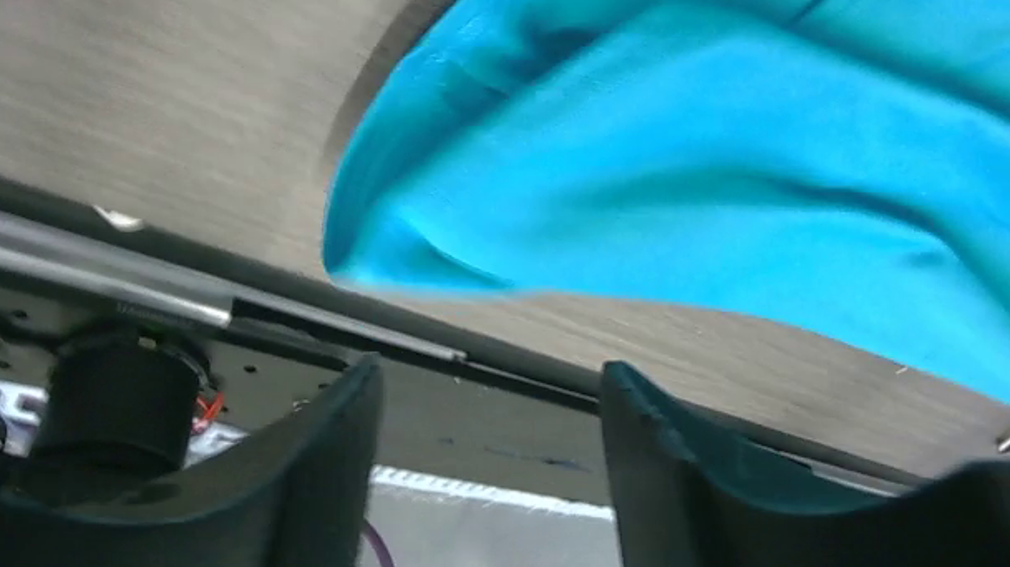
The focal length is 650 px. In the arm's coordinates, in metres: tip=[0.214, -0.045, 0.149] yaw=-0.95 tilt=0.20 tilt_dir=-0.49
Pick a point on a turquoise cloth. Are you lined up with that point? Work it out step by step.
Turquoise cloth: at (753, 101)
Going straight down, the gripper lands at: (435, 99)
Gap right in the image ≈ 0.118 m
Gap up in the image ≈ -0.005 m
Image right, in the arm's axes = (cos(yaw), sin(yaw)) = (cos(-0.95), sin(-0.95)) = (0.582, -0.813)
Image up, in the arm's axes = (-sin(yaw), cos(yaw)) = (0.813, 0.582)
Move = gap right * image right + gap up * image up = 0.118 * (0.582, -0.813) + (-0.005) * (0.813, 0.582) = (0.065, -0.099) m
Goal = tip + move = (0.214, -0.045) + (0.065, -0.099) = (0.279, -0.144) m
Length of the move = sqrt(0.065^2 + (-0.099)^2) = 0.118 m
Lined up (within 0.02 m)? 0.118 >= 0.02, so no
